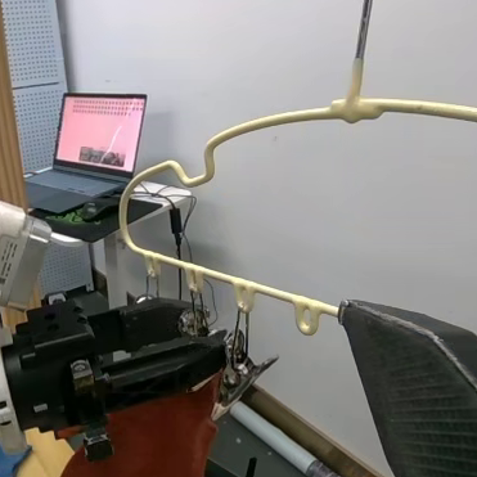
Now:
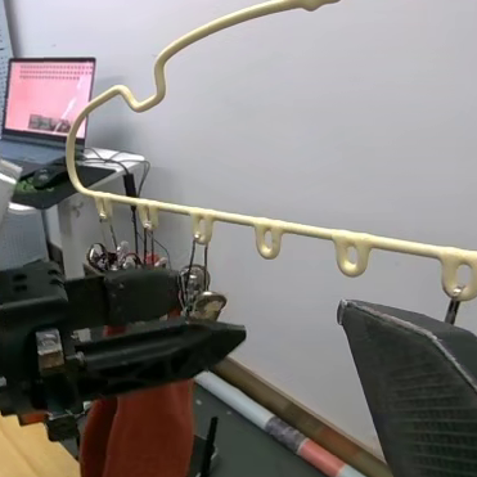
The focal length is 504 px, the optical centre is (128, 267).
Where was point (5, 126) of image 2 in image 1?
[57, 157]
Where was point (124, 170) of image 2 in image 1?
[170, 205]
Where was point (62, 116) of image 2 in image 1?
[112, 149]
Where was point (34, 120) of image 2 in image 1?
[84, 152]
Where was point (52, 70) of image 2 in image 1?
[104, 105]
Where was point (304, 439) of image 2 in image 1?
out of view
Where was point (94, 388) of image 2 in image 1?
moved
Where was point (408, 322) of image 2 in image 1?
on the gripper
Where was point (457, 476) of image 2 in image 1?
on the gripper
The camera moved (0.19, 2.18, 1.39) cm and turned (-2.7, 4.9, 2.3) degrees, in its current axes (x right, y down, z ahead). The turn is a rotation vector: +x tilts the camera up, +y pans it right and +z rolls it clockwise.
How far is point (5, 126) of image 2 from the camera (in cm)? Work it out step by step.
Match in image 1: (57, 157)
Lens distortion: small
With the camera's turn undone = (57, 157) rotated by (2.7, -4.9, -2.3) degrees = (6, 134)
Shift in y = 134 - 126 = 8 px, too small to triangulate
Depth by eye ≈ 144.8 cm
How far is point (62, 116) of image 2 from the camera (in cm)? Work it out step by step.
Match in image 1: (112, 149)
Lens distortion: small
With the camera's turn undone = (112, 149) rotated by (2.7, -4.9, -2.3) degrees = (63, 124)
Shift in y = 124 - 116 = 8 px, too small to triangulate
Depth by eye ≈ 133.3 cm
